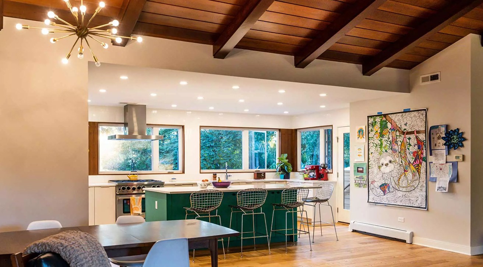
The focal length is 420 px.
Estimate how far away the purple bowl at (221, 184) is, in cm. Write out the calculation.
Edges: (211, 183), (231, 183)
Real size ≈ 30.9 cm
Size in the image = 231 − 211 = 20 px
Distance = focal length × real size ÷ size in the image = 420 × 30.9 ÷ 20 = 648.9 cm
